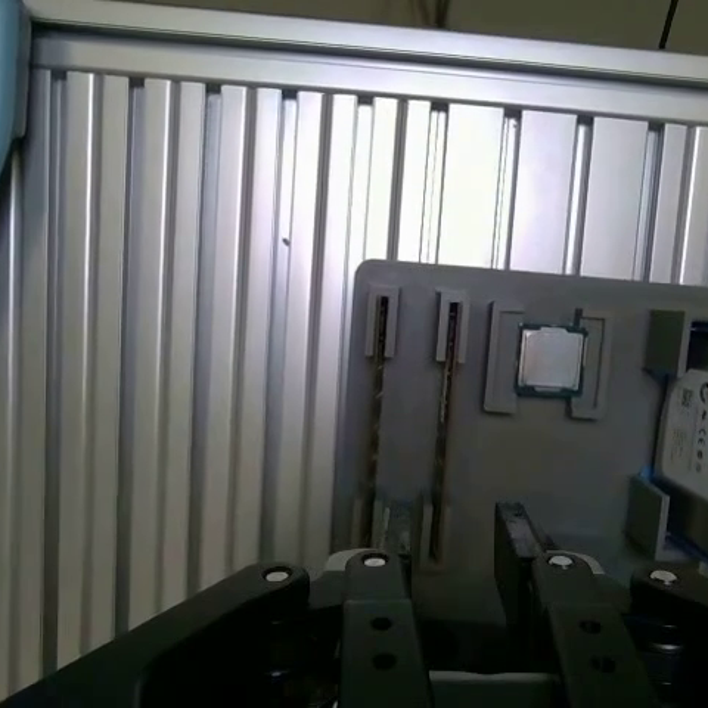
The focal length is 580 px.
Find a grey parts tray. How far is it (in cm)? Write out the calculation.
Position in the image: (446, 441)
Endpoints: (341, 426), (651, 452)
Span in the image = sqrt((651 - 341)^2 + (452 - 426)^2) = 311 px
Physical span ≈ 17.1 cm
Distance from the camera = focal length * physical span / span in the image = 580 * 17.1 / 311 = 31.9 cm
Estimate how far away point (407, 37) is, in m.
0.30
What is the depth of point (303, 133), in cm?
30.7
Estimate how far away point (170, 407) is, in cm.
31.8
